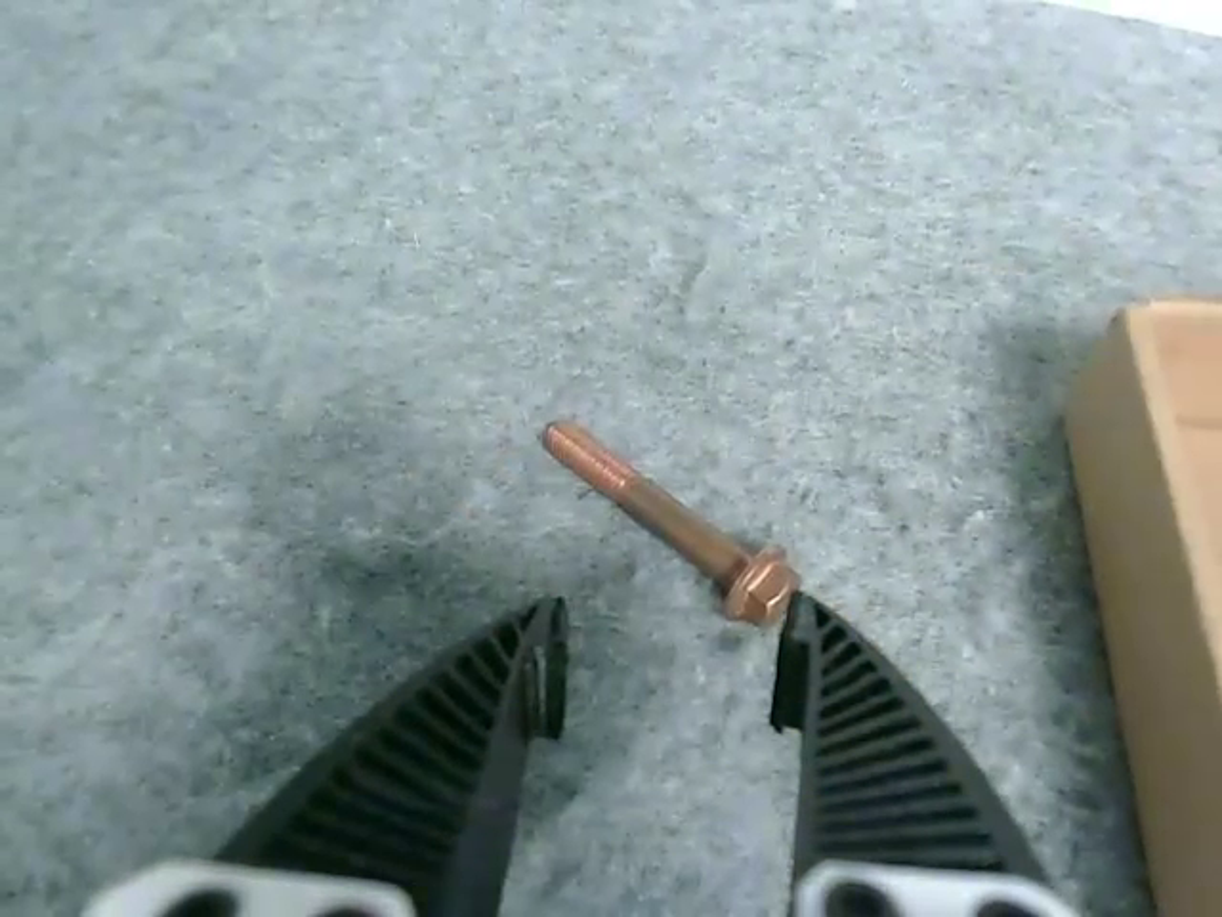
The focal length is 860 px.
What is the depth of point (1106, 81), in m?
0.31
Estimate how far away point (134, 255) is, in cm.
25.9
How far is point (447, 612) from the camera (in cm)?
19.8
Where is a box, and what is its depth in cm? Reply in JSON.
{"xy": [1142, 419], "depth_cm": 18.3}
